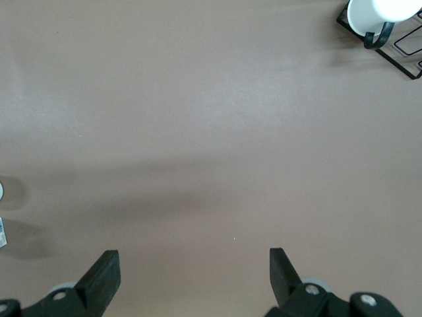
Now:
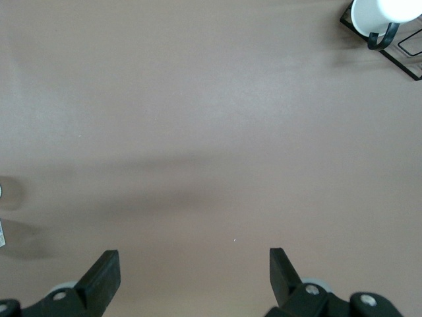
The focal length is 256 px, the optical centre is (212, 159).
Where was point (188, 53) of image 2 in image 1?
[187, 53]
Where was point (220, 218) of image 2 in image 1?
[220, 217]
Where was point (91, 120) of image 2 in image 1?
[91, 120]
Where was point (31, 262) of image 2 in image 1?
[31, 262]
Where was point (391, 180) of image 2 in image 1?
[390, 179]
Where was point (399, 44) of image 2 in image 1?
[396, 43]
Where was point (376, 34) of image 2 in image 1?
[372, 33]
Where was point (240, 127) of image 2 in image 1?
[239, 126]
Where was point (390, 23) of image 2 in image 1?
[385, 22]
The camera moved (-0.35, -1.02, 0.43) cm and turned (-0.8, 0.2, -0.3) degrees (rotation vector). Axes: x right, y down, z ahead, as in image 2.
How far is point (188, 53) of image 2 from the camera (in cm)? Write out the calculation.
Same point in image 1: (187, 53)
Lens distortion: small
With the camera's turn undone = (187, 53) rotated by (0.8, -0.2, 0.3) degrees = (187, 49)
Shift in y = 49 - 53 = -4 px, too small to triangulate
Estimated depth: about 55.5 cm
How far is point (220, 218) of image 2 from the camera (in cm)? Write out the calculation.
Same point in image 1: (220, 217)
Lens distortion: small
With the camera's turn undone = (220, 217) rotated by (0.8, -0.2, 0.3) degrees = (219, 213)
Shift in y = 213 - 218 = -5 px, too small to triangulate
Estimated depth: about 62.0 cm
